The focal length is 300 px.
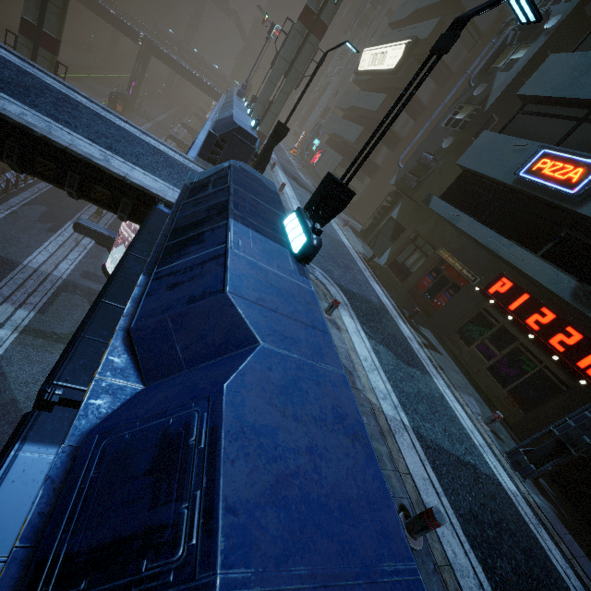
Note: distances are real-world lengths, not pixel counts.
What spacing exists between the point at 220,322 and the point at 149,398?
0.74 meters

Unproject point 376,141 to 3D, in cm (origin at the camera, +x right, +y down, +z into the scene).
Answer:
(152, -290, 557)

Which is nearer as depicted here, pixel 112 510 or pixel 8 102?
pixel 112 510

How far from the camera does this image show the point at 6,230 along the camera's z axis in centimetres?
1905

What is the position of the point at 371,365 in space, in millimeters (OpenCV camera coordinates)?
(1979, 1811, 7676)

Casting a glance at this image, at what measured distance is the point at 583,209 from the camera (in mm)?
8180

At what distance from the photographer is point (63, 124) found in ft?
24.7

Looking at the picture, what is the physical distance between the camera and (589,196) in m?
8.17

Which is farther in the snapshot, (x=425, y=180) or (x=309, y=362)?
(x=425, y=180)

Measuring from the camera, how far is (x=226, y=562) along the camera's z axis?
115 cm

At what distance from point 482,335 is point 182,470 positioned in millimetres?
13878

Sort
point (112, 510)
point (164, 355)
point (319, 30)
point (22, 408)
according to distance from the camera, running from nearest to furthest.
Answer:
point (112, 510)
point (164, 355)
point (22, 408)
point (319, 30)

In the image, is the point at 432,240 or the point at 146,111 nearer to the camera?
the point at 432,240

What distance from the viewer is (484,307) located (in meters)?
12.6

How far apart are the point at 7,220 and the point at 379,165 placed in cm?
3011

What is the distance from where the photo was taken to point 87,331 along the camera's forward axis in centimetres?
392

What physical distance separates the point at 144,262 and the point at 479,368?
12.7 metres

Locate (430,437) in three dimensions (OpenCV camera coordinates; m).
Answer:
(3.09, 3.23, 6.74)

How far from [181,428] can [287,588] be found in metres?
0.87

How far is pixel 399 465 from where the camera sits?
17.5 feet

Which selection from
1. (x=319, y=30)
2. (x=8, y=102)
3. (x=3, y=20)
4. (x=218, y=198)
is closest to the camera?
(x=218, y=198)

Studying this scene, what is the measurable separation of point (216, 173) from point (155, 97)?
296ft

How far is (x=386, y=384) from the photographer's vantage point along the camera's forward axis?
7.36 meters
